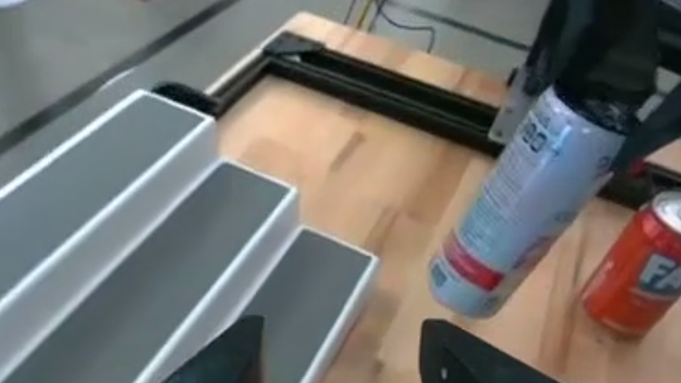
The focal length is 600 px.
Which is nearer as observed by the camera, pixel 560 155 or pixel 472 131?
pixel 560 155

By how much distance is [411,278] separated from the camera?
1.773 feet

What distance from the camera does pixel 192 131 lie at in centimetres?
46.2

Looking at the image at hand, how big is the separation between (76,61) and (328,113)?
1.846m

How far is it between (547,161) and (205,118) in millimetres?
266

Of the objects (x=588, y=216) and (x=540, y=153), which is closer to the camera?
(x=540, y=153)

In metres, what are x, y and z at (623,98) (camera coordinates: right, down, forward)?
(0.153, -0.050, 0.342)

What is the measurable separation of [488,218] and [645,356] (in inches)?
10.24

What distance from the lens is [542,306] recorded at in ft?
1.778

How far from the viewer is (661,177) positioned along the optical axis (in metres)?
0.691

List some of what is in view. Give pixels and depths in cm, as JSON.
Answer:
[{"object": "black lid", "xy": [611, 83], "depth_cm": 34.2}]

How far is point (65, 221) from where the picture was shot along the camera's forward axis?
37.2 cm

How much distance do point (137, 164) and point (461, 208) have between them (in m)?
0.339

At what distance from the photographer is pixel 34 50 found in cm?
223.4

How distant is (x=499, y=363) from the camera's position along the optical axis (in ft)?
0.279

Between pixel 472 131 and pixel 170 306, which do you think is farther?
pixel 472 131

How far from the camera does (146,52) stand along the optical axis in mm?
2340

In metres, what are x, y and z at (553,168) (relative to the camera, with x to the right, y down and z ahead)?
(0.114, -0.012, 0.334)
